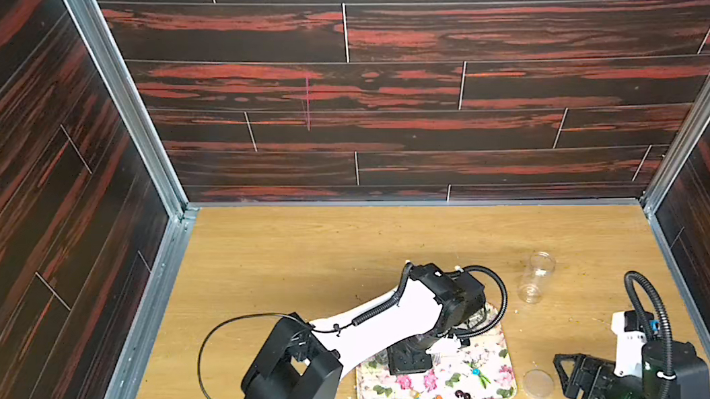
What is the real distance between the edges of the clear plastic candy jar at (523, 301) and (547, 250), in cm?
13.5
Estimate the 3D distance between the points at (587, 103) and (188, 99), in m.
0.825
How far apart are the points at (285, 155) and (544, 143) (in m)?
0.584
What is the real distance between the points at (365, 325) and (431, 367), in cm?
27.3
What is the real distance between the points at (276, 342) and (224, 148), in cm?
70.4
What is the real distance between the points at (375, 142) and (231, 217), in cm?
41.1
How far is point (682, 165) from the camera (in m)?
1.129
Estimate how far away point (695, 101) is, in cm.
102.4
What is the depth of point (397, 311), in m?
0.600
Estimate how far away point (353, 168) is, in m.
1.157
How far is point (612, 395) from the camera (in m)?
0.656
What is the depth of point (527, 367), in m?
0.950
